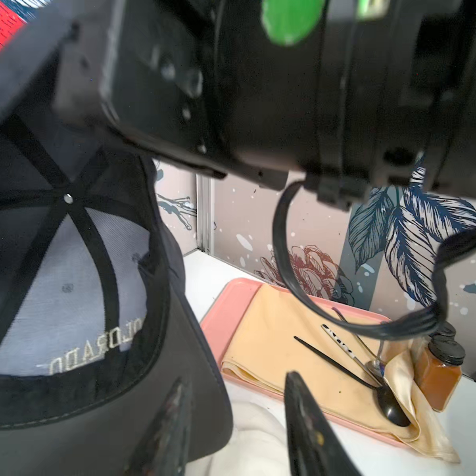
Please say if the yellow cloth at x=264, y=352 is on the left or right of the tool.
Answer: right
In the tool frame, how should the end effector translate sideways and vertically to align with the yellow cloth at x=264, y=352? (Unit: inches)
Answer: 2.2 right, 12.5 down
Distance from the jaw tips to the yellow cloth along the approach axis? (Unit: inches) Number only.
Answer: 11.2
